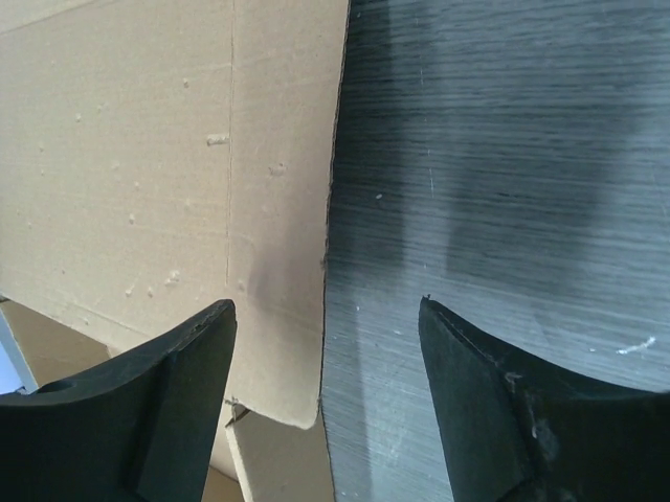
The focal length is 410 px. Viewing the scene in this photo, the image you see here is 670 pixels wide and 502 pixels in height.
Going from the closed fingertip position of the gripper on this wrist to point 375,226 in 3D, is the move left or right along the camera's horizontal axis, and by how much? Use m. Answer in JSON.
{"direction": "right", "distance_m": 0.021}

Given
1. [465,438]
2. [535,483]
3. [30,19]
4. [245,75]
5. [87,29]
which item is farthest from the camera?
[30,19]

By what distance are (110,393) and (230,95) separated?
0.120m

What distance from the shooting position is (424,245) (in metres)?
0.161

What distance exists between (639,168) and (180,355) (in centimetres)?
13.1

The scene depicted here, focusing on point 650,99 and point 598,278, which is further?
point 598,278

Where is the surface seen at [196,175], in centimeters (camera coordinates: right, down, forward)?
(-5.5, -3.3, 17.0)

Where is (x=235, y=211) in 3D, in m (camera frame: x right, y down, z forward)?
(-0.036, -0.017, 0.159)

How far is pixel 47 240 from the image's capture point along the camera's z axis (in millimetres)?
255

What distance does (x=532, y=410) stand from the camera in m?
0.064

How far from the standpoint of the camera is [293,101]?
138mm

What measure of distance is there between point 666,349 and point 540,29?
0.345 feet

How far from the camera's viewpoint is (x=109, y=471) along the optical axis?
0.067 meters

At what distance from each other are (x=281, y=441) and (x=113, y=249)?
13.3 cm

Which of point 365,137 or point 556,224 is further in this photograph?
point 365,137

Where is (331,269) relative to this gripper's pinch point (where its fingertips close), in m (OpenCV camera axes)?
(0.003, -0.011, 0.044)

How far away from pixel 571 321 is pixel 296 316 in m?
0.096

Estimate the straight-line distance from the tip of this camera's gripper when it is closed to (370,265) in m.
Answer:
0.039

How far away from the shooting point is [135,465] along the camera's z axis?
0.074 m

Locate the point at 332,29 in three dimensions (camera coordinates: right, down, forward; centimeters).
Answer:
(0.1, -7.0, 12.6)

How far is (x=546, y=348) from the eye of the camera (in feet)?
0.493

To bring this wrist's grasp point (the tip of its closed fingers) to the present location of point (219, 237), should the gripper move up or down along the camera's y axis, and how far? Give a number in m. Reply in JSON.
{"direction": "up", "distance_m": 0.025}

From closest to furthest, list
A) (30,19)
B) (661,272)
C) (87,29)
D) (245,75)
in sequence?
(661,272), (245,75), (87,29), (30,19)

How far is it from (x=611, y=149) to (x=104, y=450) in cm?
14.0

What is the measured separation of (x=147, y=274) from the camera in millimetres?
198

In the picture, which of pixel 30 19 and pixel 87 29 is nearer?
pixel 87 29

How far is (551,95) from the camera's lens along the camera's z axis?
0.118m
